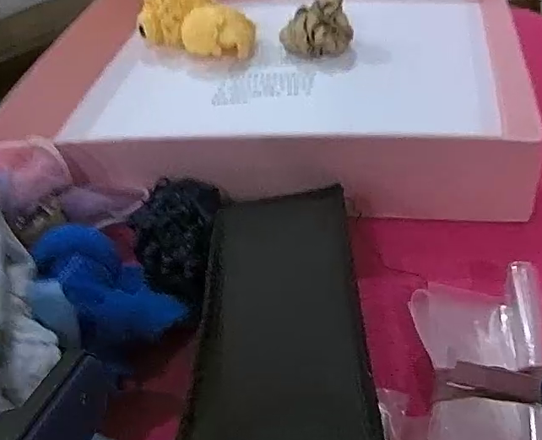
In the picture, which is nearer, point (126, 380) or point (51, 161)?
point (126, 380)

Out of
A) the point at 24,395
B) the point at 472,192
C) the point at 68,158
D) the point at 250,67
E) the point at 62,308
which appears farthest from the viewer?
the point at 250,67

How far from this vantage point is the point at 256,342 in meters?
0.152

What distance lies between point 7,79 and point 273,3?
114.4 centimetres

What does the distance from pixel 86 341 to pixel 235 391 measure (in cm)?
6.5

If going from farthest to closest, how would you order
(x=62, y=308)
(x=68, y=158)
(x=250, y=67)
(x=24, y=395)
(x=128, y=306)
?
(x=250, y=67), (x=68, y=158), (x=128, y=306), (x=62, y=308), (x=24, y=395)

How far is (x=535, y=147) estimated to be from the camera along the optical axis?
17.9 centimetres

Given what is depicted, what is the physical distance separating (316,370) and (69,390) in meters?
0.070

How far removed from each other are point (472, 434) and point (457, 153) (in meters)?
0.105

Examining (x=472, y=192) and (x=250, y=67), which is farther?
(x=250, y=67)

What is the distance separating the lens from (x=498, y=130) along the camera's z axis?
0.828 feet

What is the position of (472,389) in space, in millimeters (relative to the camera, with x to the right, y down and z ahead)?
(59, 51, 142)

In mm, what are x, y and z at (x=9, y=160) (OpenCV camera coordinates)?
(-125, -28, 225)

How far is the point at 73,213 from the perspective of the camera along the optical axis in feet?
0.772

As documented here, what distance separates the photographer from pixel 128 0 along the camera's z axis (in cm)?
38.8

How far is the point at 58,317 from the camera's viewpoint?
0.155m

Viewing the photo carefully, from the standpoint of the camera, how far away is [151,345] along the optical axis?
0.205m

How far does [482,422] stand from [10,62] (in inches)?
55.27

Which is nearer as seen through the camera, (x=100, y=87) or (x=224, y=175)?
(x=224, y=175)

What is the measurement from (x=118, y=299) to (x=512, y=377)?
13.5cm

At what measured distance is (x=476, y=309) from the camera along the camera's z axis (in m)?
0.173

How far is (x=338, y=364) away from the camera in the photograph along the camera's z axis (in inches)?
5.50

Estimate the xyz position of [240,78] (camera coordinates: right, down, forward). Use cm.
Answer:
(-2.0, -9.0, 32.5)
